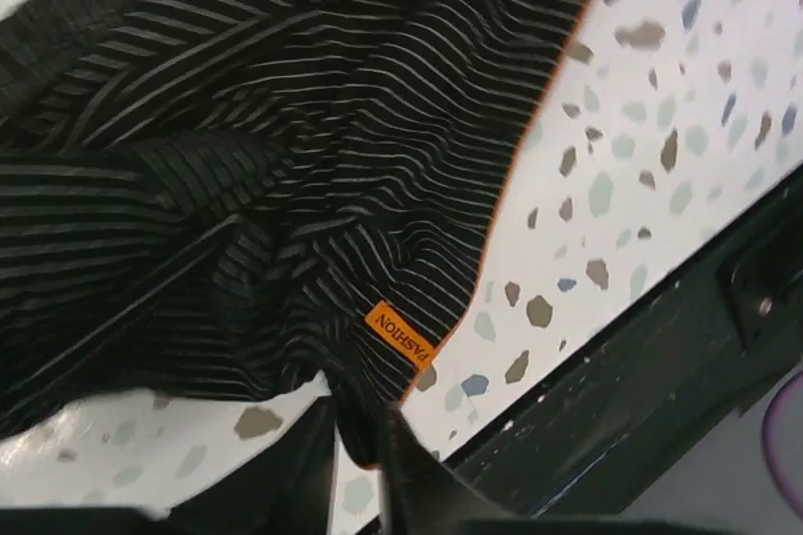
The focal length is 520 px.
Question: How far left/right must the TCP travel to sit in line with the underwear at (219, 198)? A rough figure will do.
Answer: Best guess: 5 centimetres left.

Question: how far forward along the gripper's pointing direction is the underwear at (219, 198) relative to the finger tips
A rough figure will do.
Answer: That'd be 7 centimetres.

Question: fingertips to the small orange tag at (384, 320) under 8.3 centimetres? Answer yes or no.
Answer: Yes.

